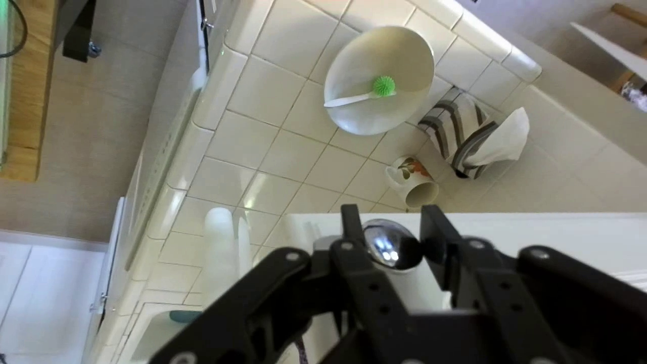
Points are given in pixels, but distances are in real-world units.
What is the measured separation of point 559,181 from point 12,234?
2.276 meters

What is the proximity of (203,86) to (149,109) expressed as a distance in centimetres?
107.1

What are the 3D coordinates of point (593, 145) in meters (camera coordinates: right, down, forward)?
(0.494, -0.071, 0.686)

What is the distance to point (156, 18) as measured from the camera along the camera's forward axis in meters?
1.384

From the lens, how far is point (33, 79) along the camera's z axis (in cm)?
68.6

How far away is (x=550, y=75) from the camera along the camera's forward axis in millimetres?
793

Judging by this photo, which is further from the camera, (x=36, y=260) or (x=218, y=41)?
(x=36, y=260)

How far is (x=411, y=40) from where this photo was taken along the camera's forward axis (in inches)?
25.46

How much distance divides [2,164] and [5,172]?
2.3 centimetres

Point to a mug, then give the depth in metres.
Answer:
(411,176), 0.810 metres

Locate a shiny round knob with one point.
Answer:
(386, 242)

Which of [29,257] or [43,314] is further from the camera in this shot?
[29,257]

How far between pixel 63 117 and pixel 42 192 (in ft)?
1.466

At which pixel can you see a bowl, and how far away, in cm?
(349, 118), 72.1 cm

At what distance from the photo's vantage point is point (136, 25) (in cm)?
137.8

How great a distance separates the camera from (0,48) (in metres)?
0.599

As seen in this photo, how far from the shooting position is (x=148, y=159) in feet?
3.797

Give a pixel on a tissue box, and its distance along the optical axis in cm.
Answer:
[449, 126], 73.9 cm

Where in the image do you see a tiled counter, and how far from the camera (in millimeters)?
(238, 136), 710 millimeters

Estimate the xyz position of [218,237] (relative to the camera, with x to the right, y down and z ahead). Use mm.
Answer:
(-221, 109, 763)

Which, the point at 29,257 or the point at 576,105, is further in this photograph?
the point at 29,257

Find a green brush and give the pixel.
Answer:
(383, 86)

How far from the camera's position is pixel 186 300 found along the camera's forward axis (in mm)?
1016
